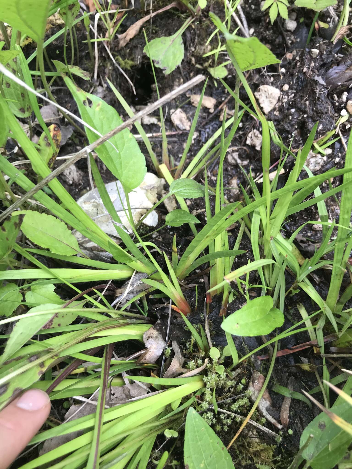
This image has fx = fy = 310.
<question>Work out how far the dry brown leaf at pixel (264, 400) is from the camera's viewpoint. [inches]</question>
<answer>4.8 in</answer>
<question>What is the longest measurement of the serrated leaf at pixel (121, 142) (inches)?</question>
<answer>1.9 in</answer>
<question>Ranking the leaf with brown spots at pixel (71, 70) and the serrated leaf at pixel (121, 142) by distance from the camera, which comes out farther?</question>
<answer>the leaf with brown spots</answer>
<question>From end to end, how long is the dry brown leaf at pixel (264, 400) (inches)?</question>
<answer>0.9 in</answer>
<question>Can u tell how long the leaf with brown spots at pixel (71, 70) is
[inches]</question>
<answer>0.7 in</answer>
